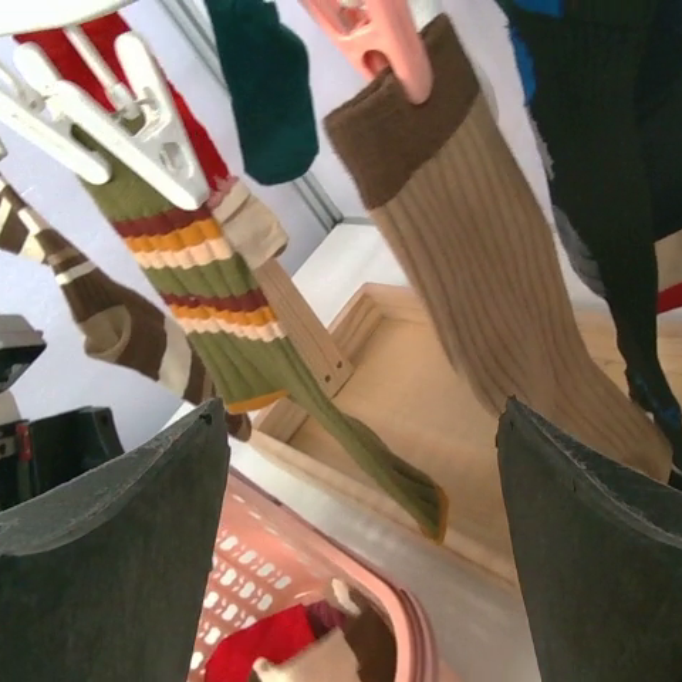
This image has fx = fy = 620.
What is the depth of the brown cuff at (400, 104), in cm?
18.5
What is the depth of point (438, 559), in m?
0.501
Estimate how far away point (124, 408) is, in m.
0.890
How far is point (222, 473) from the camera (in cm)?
13.9
